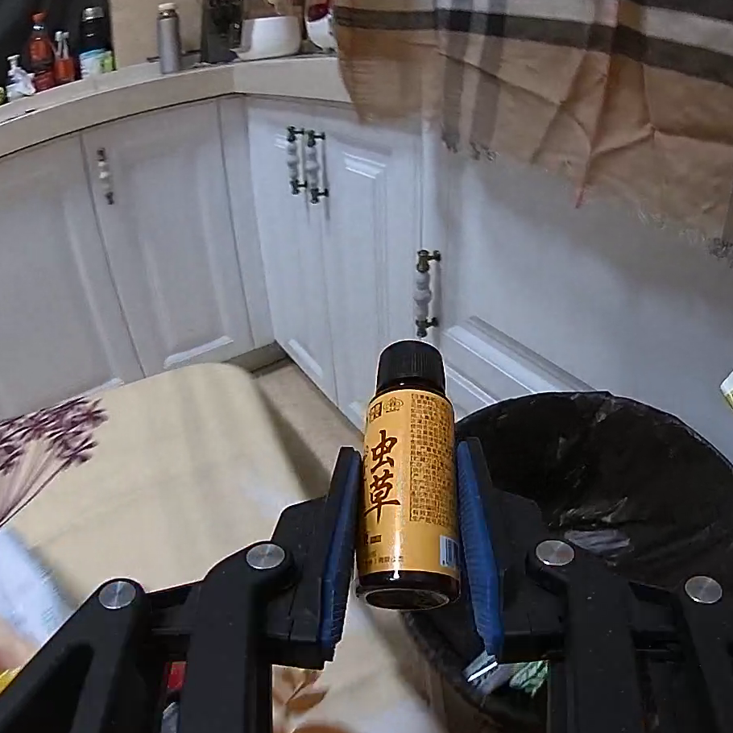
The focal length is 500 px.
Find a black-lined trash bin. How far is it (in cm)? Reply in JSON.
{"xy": [627, 467], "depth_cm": 39.3}
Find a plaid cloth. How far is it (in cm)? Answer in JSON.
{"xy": [724, 40], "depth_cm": 20.5}
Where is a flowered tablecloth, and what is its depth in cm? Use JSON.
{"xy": [144, 443], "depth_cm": 24.9}
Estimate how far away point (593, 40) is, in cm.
26.7
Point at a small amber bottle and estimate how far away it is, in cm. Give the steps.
Location: (408, 483)
Edges: (363, 477), (456, 473)
Apparent span = sqrt((456 - 363)^2 + (477 - 473)^2) = 93 px
Physical span ≈ 2.1 cm
Depth = focal length * physical span / apparent span = 500 * 2.1 / 93 = 11.3 cm
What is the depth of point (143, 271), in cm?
95.9
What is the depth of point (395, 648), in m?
0.167
